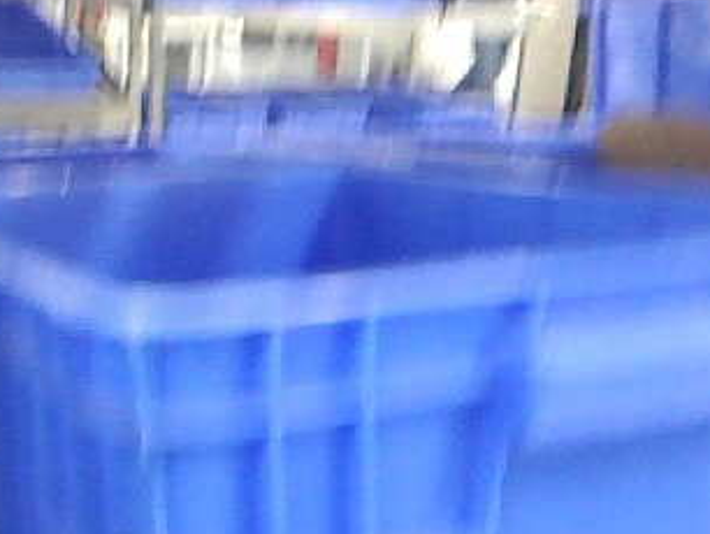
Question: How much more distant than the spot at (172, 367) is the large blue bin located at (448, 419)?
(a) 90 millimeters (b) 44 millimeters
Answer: b

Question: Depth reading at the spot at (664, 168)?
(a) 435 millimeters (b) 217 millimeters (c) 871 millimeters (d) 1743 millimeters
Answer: c

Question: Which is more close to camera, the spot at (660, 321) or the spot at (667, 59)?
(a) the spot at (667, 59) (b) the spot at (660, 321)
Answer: b

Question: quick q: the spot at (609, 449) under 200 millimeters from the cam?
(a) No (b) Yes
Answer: a

